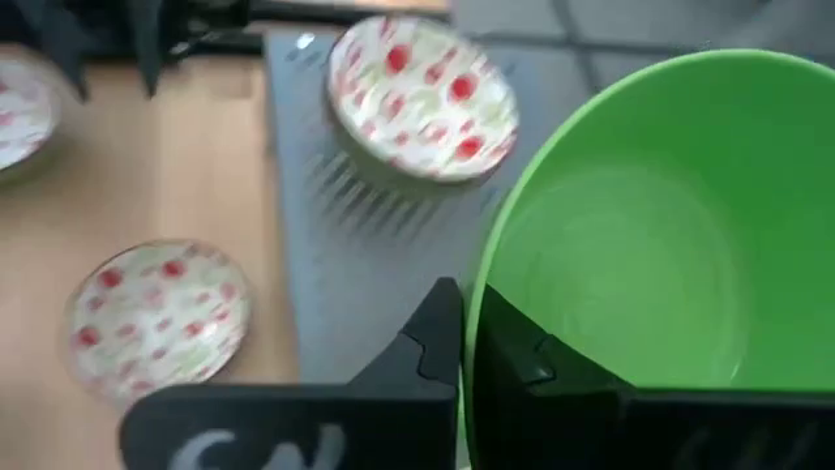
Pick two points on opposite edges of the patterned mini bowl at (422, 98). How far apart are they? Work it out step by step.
True size ≈ 13.1 cm
Edge pixels: (335, 47), (508, 151)
Size in the image = √((508 − 335)² + (151 − 47)²) = 202 px
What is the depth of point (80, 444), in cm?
31.7
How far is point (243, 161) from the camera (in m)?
0.438
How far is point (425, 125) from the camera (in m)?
0.301
